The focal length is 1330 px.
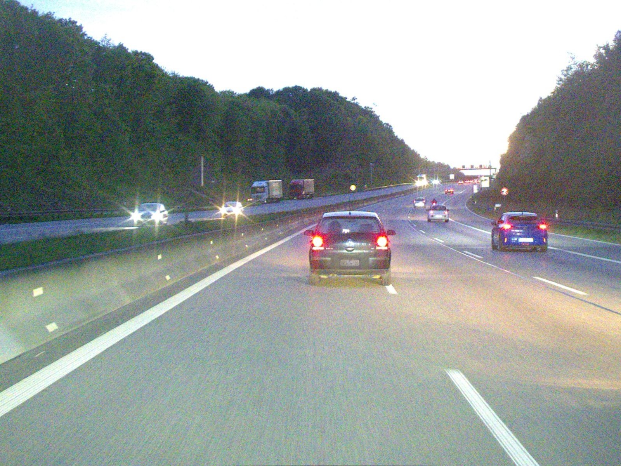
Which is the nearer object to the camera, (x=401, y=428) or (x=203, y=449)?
(x=203, y=449)

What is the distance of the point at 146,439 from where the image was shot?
8.67 metres

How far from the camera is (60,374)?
11.9m

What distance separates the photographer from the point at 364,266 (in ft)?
78.1

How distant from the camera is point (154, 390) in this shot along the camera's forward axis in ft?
35.7

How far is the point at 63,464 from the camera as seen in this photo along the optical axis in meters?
7.81

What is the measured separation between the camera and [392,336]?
15.8 meters

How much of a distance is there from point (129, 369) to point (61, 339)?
2768 mm

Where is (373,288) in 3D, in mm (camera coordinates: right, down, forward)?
(1159, 1016, 24543)

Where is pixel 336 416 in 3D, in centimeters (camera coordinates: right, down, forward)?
(19, 133, 968)

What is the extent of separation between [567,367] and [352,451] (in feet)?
16.9

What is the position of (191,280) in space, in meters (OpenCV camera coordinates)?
(-2.36, 0.92, 26.28)

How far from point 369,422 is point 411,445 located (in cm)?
85

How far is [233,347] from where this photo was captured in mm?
14285

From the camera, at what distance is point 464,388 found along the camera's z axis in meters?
11.2

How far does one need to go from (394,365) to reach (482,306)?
25.9ft

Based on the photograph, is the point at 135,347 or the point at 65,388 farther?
the point at 135,347

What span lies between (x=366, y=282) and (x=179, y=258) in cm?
380

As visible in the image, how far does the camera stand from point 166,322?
17.1 metres

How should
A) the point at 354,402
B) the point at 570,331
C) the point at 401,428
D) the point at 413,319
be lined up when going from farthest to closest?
the point at 413,319, the point at 570,331, the point at 354,402, the point at 401,428

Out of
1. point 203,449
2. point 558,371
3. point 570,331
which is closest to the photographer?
point 203,449

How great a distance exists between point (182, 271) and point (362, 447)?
17.9m

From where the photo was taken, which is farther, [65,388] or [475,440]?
[65,388]
